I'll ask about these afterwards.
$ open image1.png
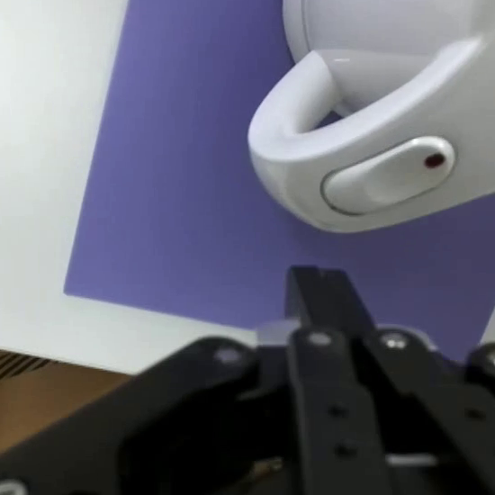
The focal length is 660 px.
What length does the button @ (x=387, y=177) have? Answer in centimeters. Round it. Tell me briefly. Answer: around 4 centimetres
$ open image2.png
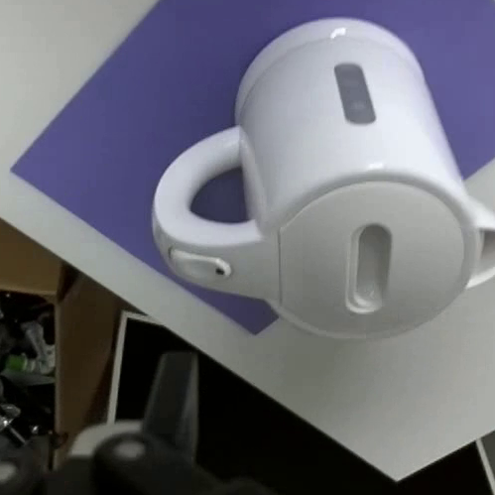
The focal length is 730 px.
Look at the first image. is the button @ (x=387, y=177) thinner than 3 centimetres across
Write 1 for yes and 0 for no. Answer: 1
